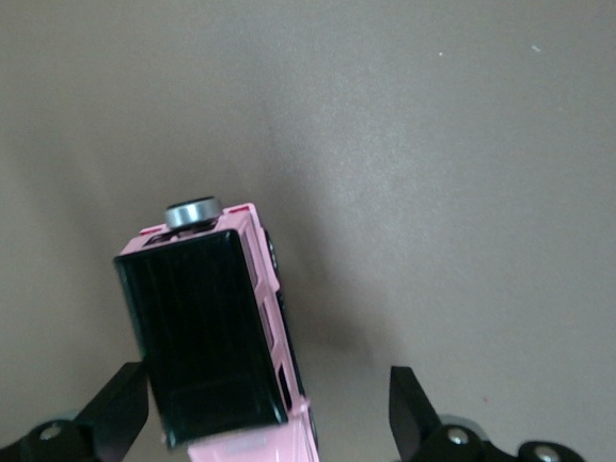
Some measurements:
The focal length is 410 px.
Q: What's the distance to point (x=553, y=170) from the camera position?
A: 0.187m from the camera.
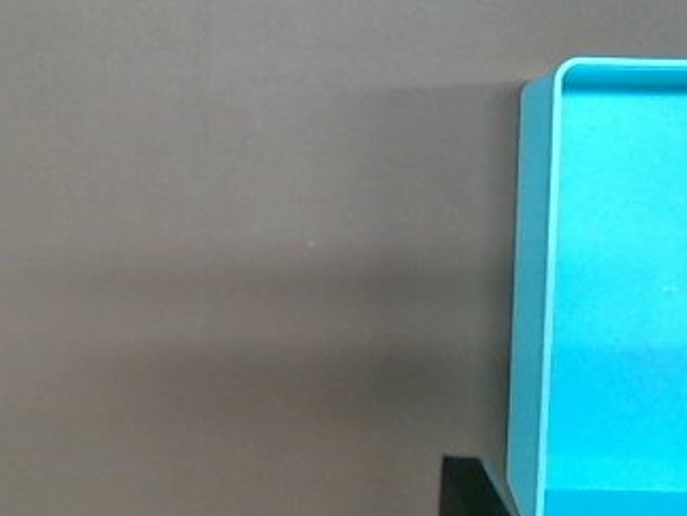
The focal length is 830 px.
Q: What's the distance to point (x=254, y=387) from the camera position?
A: 0.614m from the camera.
